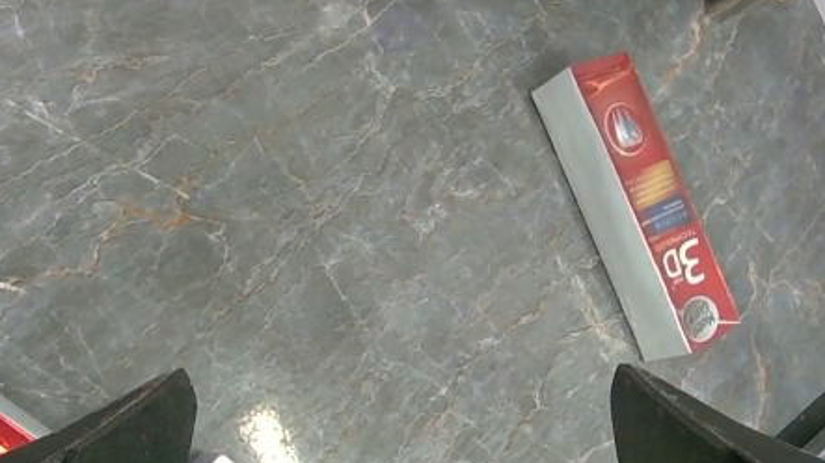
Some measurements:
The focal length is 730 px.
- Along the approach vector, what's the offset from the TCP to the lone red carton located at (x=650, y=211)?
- Looks like 256 mm.
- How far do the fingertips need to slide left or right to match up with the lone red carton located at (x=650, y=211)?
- Best guess: 155 mm right.
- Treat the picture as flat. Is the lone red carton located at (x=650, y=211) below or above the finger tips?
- In the picture, the lone red carton located at (x=650, y=211) is above the finger tips.
